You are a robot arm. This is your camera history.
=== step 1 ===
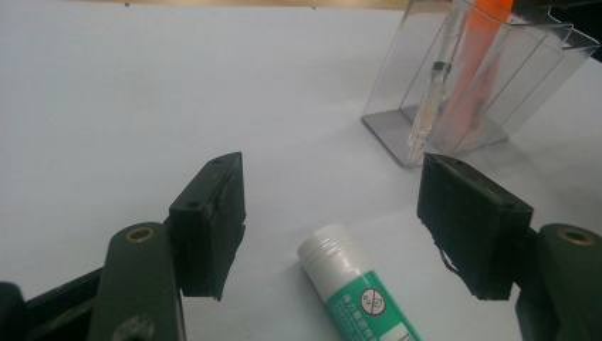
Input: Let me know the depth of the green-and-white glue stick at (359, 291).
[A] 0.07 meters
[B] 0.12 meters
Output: B
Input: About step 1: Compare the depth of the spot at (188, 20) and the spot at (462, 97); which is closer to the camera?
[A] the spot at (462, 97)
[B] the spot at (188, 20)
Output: A
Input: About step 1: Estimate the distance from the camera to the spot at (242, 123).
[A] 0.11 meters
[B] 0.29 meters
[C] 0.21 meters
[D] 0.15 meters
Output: C
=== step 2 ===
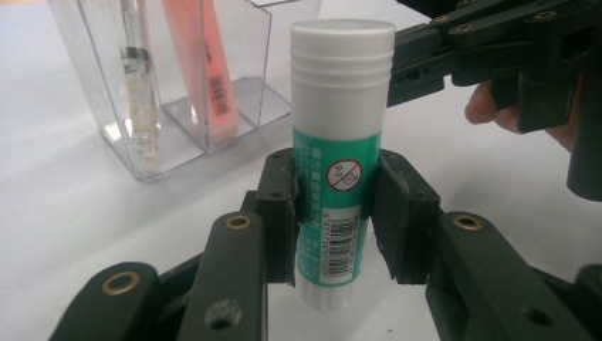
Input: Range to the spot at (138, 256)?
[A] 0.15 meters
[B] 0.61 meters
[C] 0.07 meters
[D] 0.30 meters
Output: A
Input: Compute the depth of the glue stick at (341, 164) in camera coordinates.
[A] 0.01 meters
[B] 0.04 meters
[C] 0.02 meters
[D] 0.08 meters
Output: D
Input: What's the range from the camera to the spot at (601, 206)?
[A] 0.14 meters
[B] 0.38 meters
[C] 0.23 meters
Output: C
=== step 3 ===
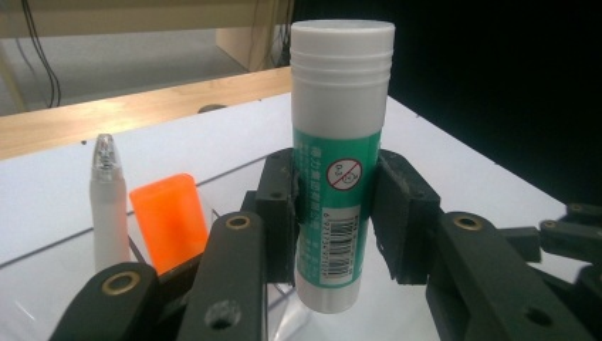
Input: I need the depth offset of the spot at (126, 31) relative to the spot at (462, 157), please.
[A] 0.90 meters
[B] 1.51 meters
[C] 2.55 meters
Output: A
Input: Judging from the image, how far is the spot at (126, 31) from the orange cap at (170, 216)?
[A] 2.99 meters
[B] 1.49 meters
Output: B
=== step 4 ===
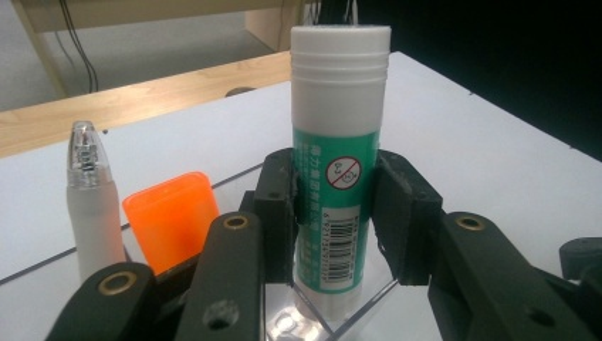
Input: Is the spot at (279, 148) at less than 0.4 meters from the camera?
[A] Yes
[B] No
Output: A
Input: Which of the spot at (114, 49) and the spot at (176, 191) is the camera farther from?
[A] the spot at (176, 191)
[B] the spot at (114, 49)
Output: B
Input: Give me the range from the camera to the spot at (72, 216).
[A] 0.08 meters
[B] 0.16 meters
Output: A
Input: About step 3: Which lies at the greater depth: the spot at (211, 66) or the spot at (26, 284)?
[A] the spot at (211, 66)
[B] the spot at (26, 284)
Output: A
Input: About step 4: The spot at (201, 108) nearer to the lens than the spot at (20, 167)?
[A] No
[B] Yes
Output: A
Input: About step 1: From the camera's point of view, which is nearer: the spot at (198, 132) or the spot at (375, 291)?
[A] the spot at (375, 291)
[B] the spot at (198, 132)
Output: A
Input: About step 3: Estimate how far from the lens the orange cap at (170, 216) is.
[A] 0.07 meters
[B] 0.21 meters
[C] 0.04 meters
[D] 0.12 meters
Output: D
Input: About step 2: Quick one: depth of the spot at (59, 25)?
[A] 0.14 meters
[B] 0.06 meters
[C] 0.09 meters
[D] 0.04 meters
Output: A
